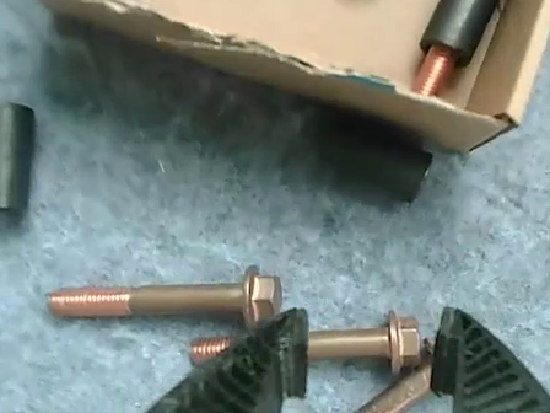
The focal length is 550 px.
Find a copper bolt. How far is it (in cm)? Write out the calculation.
Position in the image: (255, 298)
Endpoints: (85, 317), (281, 293)
Size in pixels = √((281 − 85)² + (317 − 293)²) = 197 px
Physical size ≈ 6.4 cm
Depth = focal length × physical size / size in pixels = 550 × 6.4 / 197 = 17.9 cm
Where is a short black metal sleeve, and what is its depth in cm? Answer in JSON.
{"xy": [1, 129], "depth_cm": 17.3}
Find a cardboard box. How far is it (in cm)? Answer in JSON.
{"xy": [255, 0], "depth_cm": 18.8}
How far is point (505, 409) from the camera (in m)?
0.09
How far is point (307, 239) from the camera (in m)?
0.19
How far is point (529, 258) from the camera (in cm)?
18.8
